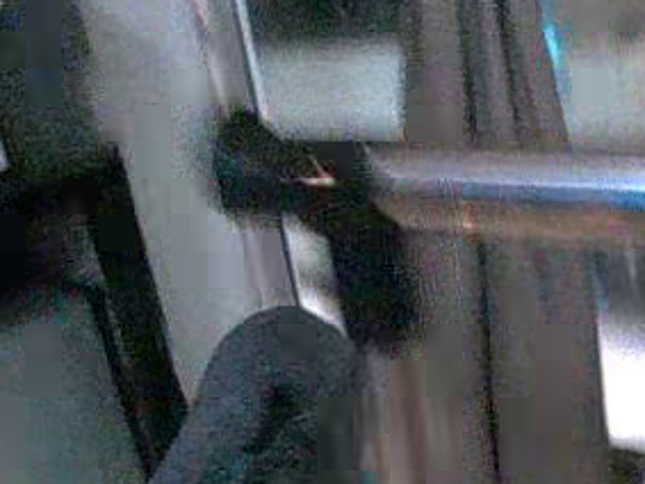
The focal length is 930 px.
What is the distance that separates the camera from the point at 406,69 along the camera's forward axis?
1168 millimetres

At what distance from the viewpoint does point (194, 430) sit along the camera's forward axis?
7.9 centimetres

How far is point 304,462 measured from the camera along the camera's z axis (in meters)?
0.073

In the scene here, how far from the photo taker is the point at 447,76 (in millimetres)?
1129

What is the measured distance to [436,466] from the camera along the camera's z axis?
0.912 ft

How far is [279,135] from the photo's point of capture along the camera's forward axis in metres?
0.250

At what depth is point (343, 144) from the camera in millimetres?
237

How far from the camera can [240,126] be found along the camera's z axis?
253 mm
